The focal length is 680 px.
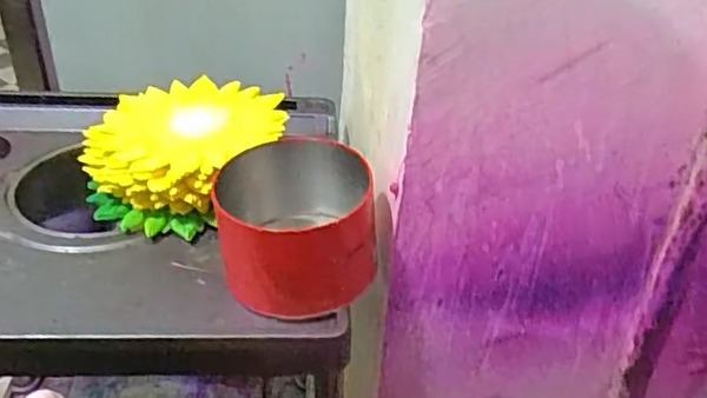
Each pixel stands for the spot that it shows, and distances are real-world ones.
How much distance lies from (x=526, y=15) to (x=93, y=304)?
0.407 meters

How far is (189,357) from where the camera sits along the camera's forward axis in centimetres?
52.8

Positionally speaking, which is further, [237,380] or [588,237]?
[588,237]

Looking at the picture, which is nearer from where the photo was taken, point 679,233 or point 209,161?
point 679,233

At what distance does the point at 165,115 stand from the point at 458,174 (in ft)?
1.032

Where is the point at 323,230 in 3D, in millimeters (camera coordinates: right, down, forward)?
(-22, 23, 489)

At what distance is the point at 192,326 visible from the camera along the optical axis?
0.524 m

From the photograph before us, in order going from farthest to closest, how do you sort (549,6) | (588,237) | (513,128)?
1. (588,237)
2. (513,128)
3. (549,6)

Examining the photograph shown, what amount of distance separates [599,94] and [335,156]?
22.1 cm

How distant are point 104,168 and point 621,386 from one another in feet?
1.716

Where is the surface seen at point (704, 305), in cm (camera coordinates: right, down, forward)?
(34.9, 10.6, 67.2)

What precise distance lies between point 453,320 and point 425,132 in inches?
8.13

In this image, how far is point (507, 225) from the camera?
1.890 feet

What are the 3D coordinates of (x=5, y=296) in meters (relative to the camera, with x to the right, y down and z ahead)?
(-0.289, 0.081, 0.560)

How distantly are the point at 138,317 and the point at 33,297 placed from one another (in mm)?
93

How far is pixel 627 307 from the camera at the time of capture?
651 millimetres

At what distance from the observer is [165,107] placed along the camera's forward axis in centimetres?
68.9

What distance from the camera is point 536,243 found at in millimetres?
590

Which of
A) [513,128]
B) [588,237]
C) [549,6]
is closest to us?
[549,6]

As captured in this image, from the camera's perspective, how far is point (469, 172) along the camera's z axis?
53.8 centimetres

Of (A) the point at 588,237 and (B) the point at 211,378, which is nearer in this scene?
(B) the point at 211,378

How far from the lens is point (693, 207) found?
526 millimetres

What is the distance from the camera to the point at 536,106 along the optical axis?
50.1 centimetres
